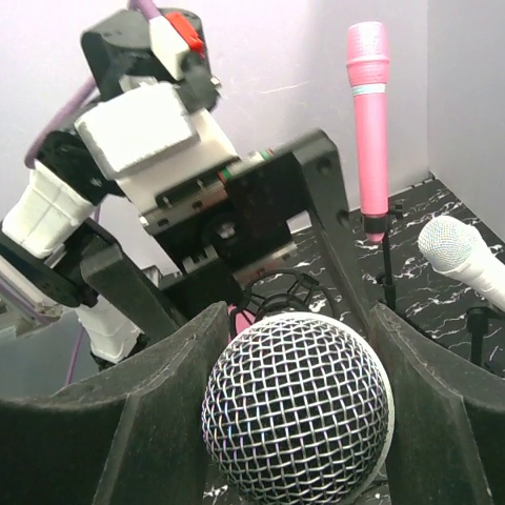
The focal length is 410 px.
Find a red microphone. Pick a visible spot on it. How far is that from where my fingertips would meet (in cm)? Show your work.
Where the fingertips would meet: pixel (299, 311), depth ≈ 14.9 cm
Red microphone: pixel (367, 37), depth ≈ 41.6 cm
Forward = object depth - fingertip depth = 41.6 - 14.9 = 26.7 cm
Right of the fingertips ≈ 6.7 cm
Down from the fingertips ≈ -24.2 cm
Straight-line distance = √(forward² + right² + down²) = √(26.7² + 6.7² + (-24.2)²) = 36.7 cm
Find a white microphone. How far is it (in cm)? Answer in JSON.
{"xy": [451, 244], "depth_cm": 34.3}
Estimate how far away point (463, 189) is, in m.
0.956
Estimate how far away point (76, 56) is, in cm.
68.4
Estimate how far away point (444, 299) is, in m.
0.794
